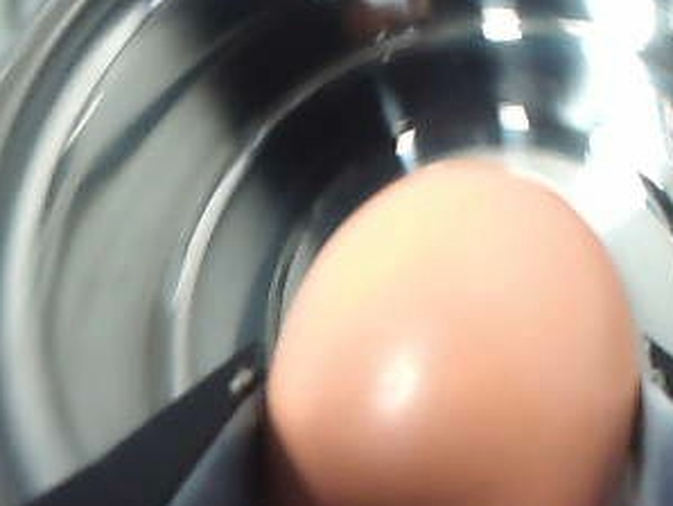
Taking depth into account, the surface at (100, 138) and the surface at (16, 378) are seven centimetres apart.
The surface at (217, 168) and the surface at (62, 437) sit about eleven centimetres from each other.
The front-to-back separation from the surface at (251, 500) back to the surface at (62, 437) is thirteen centimetres.
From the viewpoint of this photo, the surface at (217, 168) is thirty-two centimetres away.
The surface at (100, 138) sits twenty-eight centimetres from the camera.
